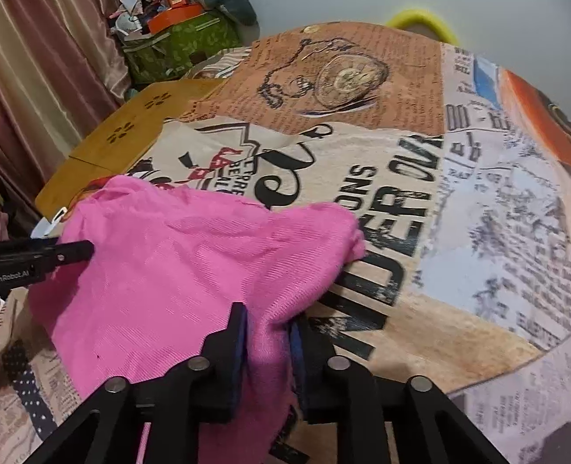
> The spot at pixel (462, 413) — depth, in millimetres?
About 51 mm.
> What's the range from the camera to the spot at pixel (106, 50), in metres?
About 1.089 m.
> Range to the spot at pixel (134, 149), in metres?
About 0.462 m.
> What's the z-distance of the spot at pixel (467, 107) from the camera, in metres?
About 0.260 m.
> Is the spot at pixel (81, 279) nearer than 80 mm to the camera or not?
No.
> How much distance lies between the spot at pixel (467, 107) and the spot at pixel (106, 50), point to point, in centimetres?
About 179.7 cm.
